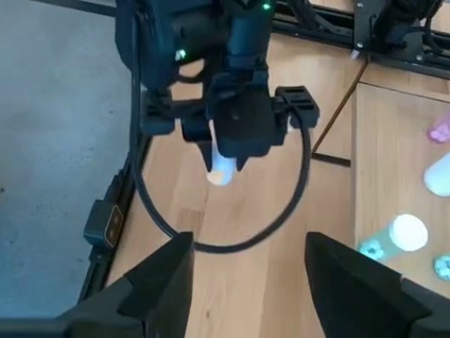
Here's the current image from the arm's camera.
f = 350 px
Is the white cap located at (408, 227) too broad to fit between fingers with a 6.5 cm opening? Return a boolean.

false

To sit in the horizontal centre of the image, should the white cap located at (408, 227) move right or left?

left

